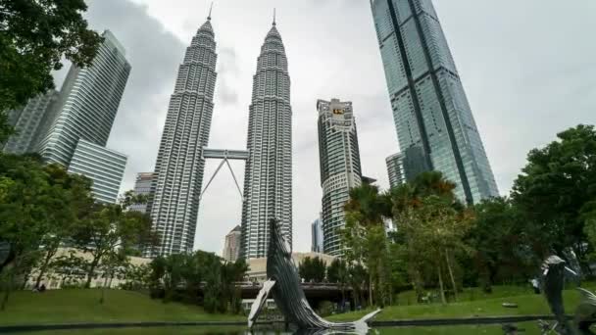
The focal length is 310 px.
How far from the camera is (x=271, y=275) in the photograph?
483 inches

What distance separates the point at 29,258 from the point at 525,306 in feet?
124

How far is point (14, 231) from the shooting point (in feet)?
75.4

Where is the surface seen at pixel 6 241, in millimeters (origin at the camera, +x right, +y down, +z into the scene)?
(-24981, 6340, 26703)

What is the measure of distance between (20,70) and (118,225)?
26403mm

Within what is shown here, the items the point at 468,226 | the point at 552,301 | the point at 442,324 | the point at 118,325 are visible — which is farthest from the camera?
the point at 468,226

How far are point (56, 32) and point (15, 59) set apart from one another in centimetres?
181

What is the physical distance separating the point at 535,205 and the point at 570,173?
14.5 feet

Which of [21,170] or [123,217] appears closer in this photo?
[21,170]

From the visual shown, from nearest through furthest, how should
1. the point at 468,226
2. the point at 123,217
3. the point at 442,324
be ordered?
1. the point at 442,324
2. the point at 468,226
3. the point at 123,217

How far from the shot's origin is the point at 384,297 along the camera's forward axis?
101 ft

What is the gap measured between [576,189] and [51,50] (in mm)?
37345

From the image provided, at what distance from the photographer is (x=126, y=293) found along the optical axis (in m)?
35.8

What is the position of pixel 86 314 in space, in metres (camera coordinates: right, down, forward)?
(-17.33, 12.10, 25.58)

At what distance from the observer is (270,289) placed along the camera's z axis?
1185cm

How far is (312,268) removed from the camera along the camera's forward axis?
5584cm

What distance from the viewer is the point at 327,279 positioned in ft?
180

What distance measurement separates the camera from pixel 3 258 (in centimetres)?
3344

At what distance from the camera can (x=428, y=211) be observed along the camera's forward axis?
88.6 feet

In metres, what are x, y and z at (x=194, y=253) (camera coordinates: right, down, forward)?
(-15.19, 12.60, 45.78)

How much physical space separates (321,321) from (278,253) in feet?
10.9

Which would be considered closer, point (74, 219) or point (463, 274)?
point (74, 219)

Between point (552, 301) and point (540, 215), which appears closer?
point (552, 301)
